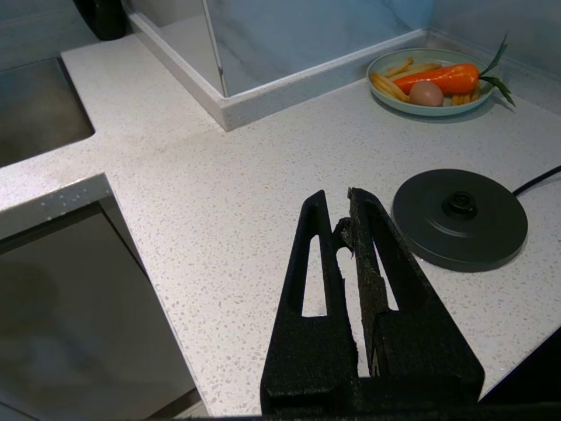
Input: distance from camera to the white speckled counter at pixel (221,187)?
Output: approximately 46.2 cm
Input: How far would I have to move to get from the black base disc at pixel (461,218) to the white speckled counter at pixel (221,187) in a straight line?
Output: approximately 27.5 cm
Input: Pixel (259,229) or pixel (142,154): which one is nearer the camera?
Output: pixel (259,229)
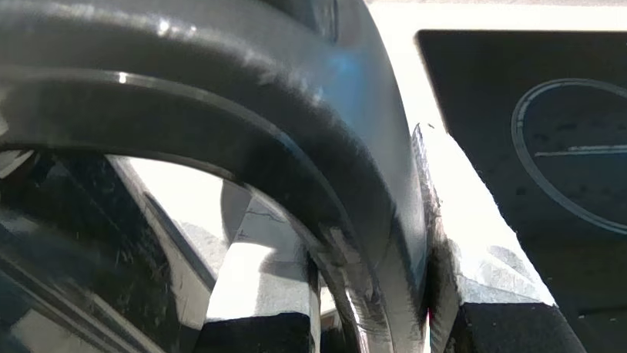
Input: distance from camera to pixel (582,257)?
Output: approximately 42.0 cm
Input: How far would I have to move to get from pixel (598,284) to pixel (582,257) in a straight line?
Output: approximately 2.5 cm
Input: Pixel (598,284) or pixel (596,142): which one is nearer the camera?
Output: pixel (598,284)
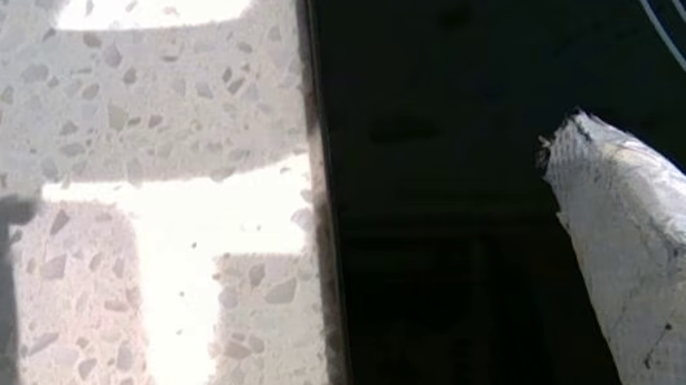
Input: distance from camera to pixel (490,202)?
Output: approximately 16.1 cm
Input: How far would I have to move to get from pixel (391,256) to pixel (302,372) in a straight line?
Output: approximately 2.6 cm
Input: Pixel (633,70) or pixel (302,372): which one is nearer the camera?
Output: pixel (302,372)
